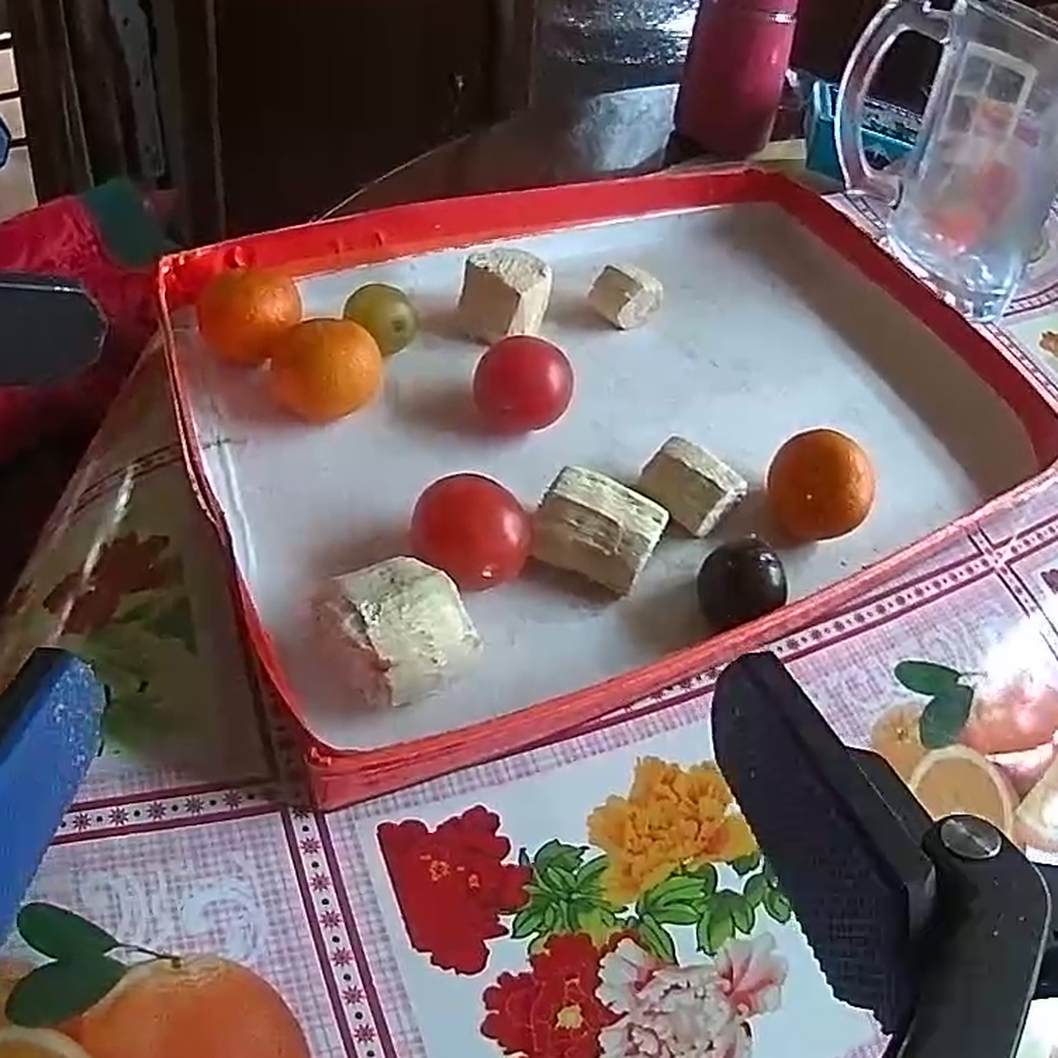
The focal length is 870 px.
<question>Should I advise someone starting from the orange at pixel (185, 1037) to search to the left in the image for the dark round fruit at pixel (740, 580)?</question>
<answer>no</answer>
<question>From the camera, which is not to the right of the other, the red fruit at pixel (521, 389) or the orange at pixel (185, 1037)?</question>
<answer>the orange</answer>
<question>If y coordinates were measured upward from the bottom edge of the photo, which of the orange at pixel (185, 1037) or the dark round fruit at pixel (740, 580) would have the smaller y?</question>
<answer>the orange</answer>
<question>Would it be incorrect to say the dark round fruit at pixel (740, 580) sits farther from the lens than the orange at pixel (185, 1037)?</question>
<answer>no</answer>
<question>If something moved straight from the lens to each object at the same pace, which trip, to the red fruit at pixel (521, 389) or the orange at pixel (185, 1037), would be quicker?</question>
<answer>the orange</answer>
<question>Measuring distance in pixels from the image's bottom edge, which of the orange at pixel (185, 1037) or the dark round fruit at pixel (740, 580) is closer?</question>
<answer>the orange</answer>
